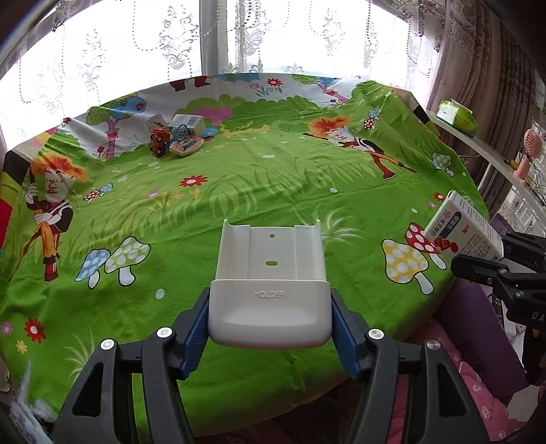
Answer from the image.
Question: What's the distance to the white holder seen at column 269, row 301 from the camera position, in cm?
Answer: 10 centimeters

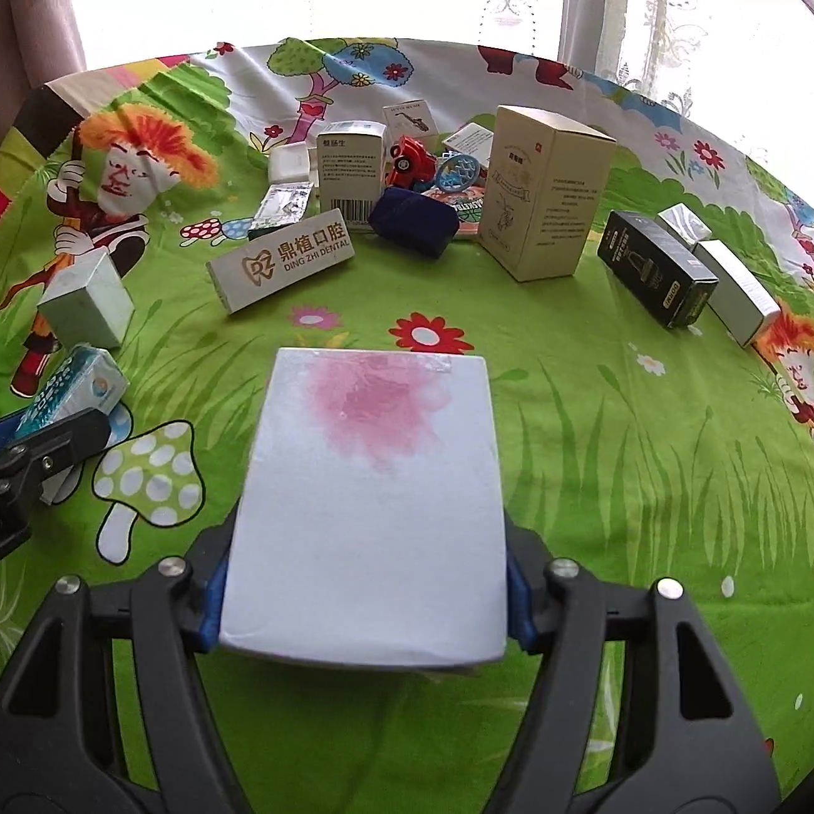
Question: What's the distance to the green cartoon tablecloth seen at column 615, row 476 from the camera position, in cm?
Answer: 13 centimeters

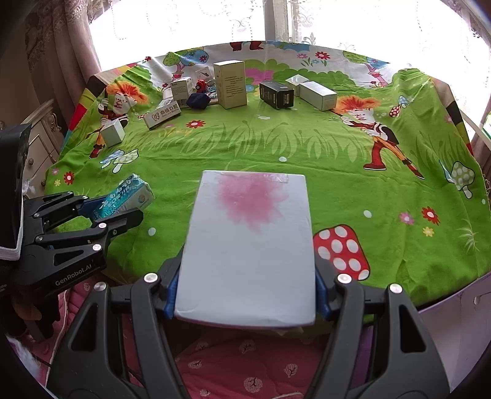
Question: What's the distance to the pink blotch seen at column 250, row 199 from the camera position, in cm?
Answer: 10 centimeters

